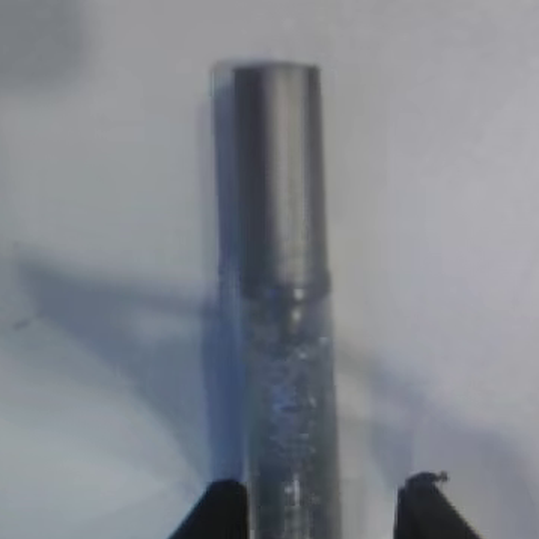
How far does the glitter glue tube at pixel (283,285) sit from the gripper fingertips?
~42 millimetres
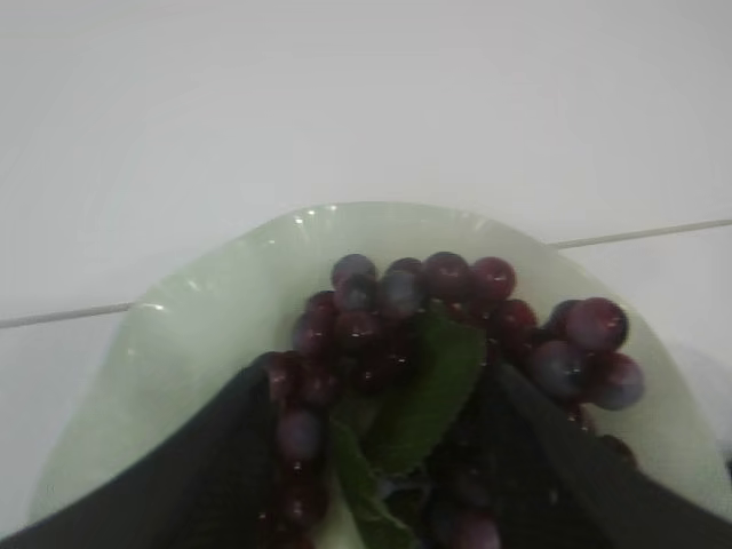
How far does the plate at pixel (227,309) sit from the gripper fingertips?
~114 millimetres
